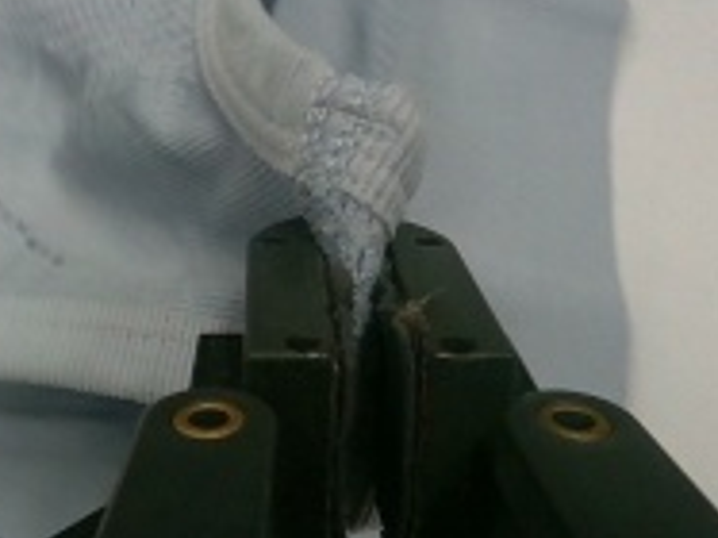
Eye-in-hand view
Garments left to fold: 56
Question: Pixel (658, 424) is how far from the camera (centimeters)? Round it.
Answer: 17

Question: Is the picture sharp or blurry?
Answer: The picture is rather soft and blurry, with little fine detail.

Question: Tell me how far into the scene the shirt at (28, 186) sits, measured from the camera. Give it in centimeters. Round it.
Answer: 19

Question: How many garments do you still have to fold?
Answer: 56 garments.

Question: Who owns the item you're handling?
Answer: I can't tell from the photo.

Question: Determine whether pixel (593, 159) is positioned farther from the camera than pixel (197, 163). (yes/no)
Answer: Yes.

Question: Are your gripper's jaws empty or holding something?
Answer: Holding some fabric.

